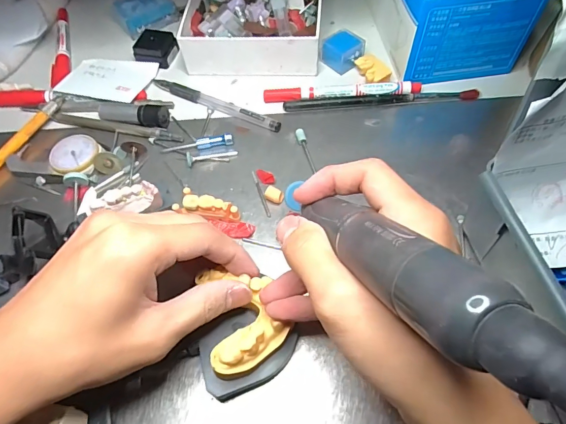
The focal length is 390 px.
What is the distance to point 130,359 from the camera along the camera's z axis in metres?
0.174

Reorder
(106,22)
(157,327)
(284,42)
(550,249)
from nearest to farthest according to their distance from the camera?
(157,327) < (550,249) < (284,42) < (106,22)

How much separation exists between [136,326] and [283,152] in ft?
0.604

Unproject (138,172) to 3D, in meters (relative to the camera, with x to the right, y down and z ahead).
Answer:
(-0.115, -0.031, 0.311)

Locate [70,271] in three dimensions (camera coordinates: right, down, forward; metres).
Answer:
(-0.090, 0.025, 0.166)

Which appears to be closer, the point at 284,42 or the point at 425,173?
the point at 425,173

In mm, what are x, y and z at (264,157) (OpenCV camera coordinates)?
(-15, -44, 314)

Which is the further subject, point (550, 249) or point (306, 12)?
point (306, 12)

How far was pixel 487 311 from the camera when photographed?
9.4cm

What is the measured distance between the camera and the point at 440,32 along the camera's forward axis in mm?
308

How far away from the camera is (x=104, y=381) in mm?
172

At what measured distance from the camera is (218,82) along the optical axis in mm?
368

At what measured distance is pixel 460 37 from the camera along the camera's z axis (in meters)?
0.314

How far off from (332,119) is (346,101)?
2.3 centimetres

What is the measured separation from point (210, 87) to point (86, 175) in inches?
5.30

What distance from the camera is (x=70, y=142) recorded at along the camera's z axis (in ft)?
1.049

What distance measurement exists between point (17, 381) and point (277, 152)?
22.3cm

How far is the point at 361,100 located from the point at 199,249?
8.48 inches

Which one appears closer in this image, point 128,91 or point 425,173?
point 425,173

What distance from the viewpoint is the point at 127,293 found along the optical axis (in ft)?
0.553

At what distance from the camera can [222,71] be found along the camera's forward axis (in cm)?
36.9

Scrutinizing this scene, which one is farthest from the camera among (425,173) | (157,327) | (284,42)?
(284,42)

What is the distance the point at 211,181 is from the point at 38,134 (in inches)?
6.63
